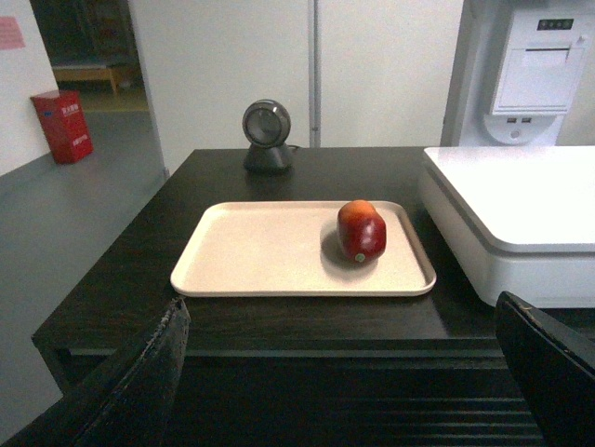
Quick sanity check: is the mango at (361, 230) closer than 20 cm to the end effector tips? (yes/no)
no
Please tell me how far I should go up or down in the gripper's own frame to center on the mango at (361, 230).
14.9 cm down
